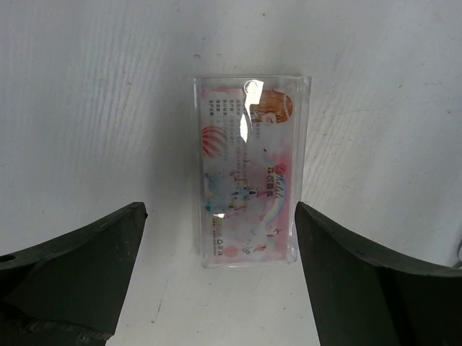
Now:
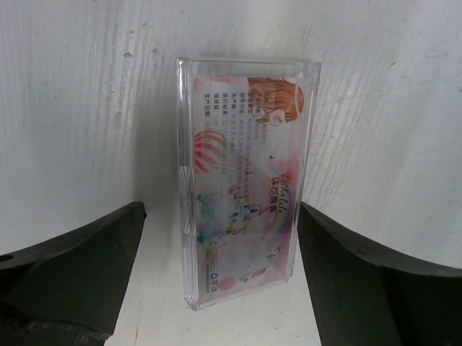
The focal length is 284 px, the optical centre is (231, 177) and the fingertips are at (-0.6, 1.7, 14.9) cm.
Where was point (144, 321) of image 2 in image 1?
[168, 295]
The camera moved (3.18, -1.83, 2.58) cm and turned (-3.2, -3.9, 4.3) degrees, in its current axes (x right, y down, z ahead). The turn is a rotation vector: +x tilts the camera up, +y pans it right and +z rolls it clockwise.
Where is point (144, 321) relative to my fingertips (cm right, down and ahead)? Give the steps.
Match in image 1: (168, 295)
Lens distortion: small
With the camera's turn undone = (168, 295) rotated by (3.2, 3.9, -4.3) degrees = (197, 279)
Disparity in x = 197 - 144 = 53 px
Pixels from centre = 197 - 231 = -34 px
Depth = (focal length * move right - pixels from centre * move ahead) / disparity = (284 * 3.18 - (-34) * 2.58) / 53 = (903.12 - (-87.72)) / 53 = 990.84 / 53 = 18.7 cm
Right of the camera = (x - centre x) * depth / focal length = (144 - 231) * 18.7 / 284 = -5.7 cm
Down from the camera = (y - centre y) * depth / focal length = (321 - 177) * 18.7 / 284 = 9.5 cm
Offset = (right, down, depth) - fingertips = (-5.7, 9.5, 18.7) - (-0.6, 1.7, 14.9) = (-5.1, 7.8, 3.8) cm
Is that point where the fingertips would close? no
